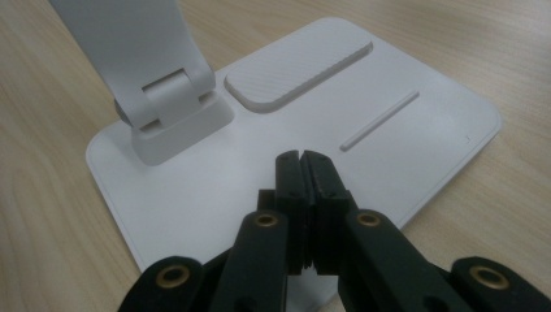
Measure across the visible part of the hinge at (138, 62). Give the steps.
Real span ≈ 3.6 cm
Endpoints: (105, 81), (189, 33)
Span in the image = √((189 - 105)² + (81 - 33)²) = 97 px
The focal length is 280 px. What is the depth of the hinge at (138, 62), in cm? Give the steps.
Depth = focal length · real span / span in the image = 280 · 3.6 / 97 = 10.4 cm
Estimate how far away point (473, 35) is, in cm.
19.8
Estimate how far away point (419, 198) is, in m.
0.111
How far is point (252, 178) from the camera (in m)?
0.119
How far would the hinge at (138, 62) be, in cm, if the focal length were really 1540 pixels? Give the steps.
Depth = focal length · real span / span in the image = 1540 · 3.6 / 97 = 57.2 cm
